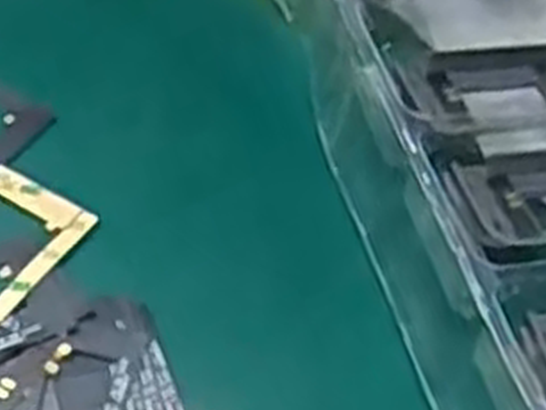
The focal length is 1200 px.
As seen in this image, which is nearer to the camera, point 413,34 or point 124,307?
point 124,307

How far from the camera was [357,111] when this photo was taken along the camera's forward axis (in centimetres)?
40.6

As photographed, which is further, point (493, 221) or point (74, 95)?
point (74, 95)

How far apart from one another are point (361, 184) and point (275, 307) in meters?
0.053

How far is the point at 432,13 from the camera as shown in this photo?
434 mm

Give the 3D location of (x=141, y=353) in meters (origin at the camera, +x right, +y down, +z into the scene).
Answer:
(-0.038, 0.043, 0.341)

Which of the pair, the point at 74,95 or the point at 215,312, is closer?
the point at 215,312

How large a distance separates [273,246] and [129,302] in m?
0.052

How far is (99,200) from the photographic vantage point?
384 millimetres

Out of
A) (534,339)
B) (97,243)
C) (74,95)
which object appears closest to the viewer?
(534,339)

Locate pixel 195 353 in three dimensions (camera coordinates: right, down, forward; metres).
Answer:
(-0.023, 0.043, 0.347)

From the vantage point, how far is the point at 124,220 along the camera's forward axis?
381 mm

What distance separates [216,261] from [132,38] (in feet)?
0.320

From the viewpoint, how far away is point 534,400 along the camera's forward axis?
308 millimetres

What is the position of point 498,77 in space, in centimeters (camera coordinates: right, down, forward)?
(7.6, -4.3, 41.7)

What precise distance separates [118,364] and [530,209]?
0.136 metres

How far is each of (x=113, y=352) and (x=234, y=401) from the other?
1.49 inches

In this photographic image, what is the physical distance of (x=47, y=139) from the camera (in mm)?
394

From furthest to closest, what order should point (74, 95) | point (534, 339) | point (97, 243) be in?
1. point (74, 95)
2. point (97, 243)
3. point (534, 339)

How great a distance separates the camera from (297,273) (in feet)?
1.221

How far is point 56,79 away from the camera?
415 millimetres

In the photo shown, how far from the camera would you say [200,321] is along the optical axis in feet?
1.167

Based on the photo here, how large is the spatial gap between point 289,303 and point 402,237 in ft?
0.133
